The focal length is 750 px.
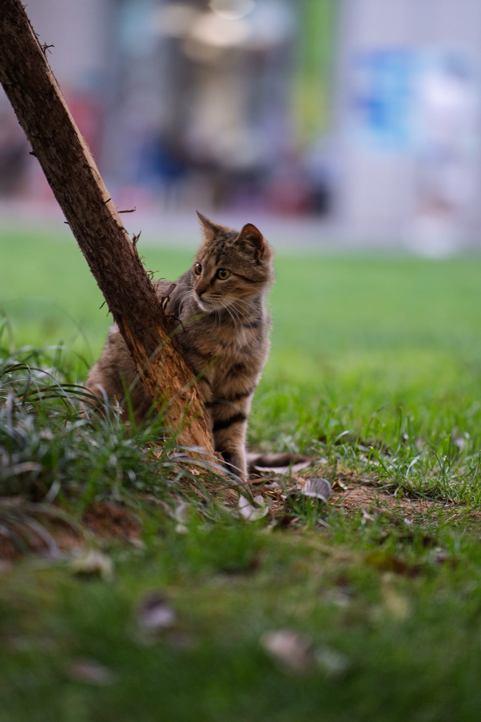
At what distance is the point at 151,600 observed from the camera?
1.82m

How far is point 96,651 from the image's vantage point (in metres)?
1.65

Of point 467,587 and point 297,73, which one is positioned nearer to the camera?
point 467,587

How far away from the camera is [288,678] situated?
1613mm

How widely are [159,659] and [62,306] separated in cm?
612

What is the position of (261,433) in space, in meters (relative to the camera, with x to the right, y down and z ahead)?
(0.12, 0.40, 4.11)

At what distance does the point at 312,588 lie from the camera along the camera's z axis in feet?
6.54

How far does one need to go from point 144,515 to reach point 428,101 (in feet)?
62.2

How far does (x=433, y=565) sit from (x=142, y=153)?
19640 mm

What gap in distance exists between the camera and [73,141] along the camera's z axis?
2.77 metres

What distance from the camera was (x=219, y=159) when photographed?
21266 mm

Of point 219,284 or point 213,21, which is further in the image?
point 213,21

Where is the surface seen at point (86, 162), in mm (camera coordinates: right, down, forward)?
(-578, -747, 2811)

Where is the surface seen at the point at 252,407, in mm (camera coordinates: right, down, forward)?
(69, 266, 4289)

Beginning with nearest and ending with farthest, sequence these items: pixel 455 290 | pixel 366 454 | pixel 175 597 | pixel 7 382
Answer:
1. pixel 175 597
2. pixel 7 382
3. pixel 366 454
4. pixel 455 290

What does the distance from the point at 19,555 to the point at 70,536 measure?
0.15 m

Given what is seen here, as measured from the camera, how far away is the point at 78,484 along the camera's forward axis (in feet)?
7.54

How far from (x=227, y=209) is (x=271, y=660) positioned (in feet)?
64.9

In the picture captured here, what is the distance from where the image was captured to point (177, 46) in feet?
70.7

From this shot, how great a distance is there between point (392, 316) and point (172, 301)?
5454 mm

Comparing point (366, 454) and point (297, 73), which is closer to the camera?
point (366, 454)

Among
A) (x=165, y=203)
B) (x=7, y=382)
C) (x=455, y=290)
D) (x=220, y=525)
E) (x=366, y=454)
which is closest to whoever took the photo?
(x=220, y=525)

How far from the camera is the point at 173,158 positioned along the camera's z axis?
67.4 feet
